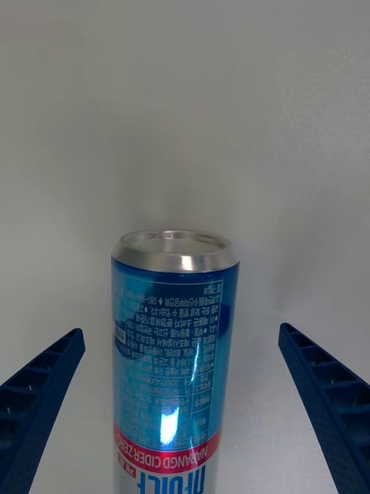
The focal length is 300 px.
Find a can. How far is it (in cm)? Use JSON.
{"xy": [173, 309], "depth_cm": 10.5}
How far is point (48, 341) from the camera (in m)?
0.186
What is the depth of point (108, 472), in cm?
20.1
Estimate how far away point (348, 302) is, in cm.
14.0
